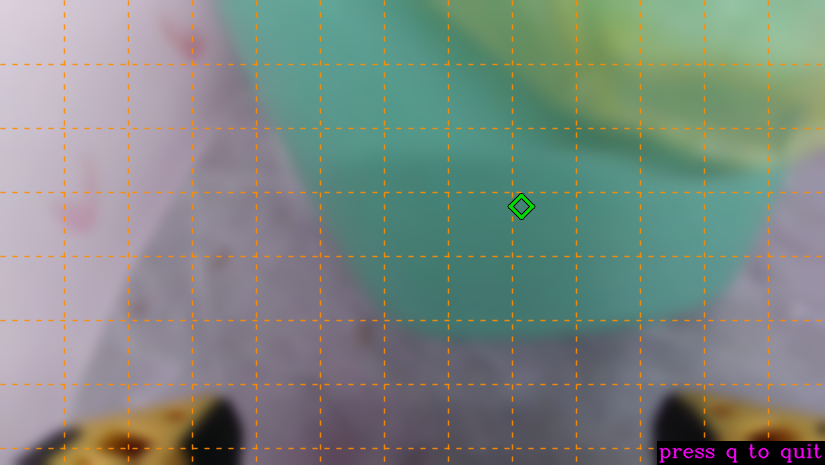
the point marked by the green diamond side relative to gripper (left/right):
Right
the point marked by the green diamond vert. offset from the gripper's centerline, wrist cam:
Up 1in
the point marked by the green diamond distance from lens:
5in
